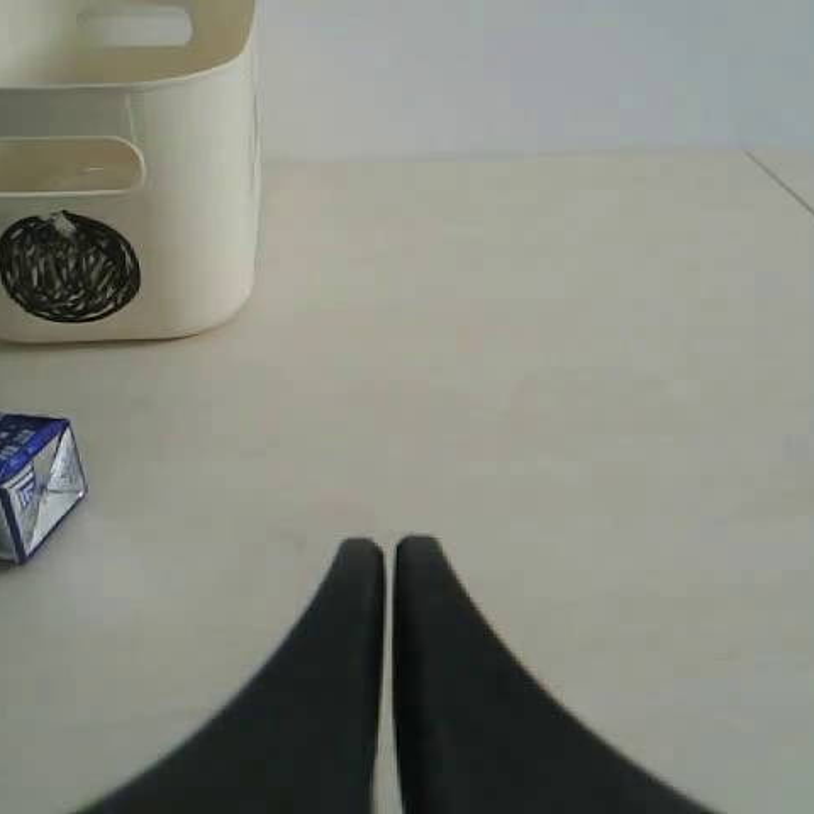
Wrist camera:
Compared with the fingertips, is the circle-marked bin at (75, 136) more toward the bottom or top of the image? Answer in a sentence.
The circle-marked bin at (75, 136) is closer to the top edge than the fingertips.

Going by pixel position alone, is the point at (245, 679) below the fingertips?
Yes.

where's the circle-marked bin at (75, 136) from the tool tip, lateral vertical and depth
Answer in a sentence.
Along the gripper's own axes, the circle-marked bin at (75, 136) is offset from the fingertips by 14.2 centimetres left, 3.9 centimetres up and 29.3 centimetres forward.

